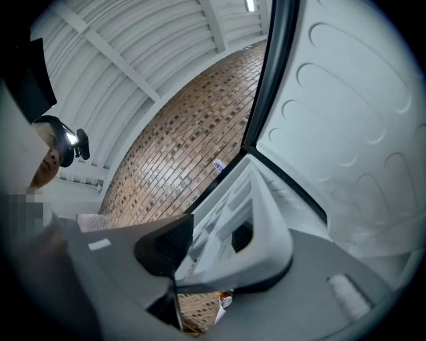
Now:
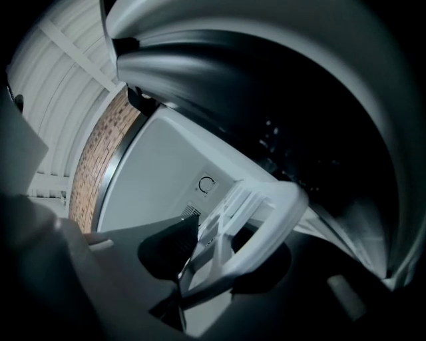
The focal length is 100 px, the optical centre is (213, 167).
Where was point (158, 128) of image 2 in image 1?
[246, 160]
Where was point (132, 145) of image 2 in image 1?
[236, 165]
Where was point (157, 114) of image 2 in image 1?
[247, 156]
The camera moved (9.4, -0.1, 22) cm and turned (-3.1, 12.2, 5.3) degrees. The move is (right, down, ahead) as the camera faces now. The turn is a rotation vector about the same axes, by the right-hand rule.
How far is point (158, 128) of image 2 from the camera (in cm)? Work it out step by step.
In image 1: (246, 160)
Lens distortion: too large to triangulate
Depth by eye ~ 9.8 cm
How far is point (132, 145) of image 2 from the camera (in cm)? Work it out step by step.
In image 1: (236, 165)
Lens distortion: too large to triangulate
Depth by eye ~ 9.2 cm
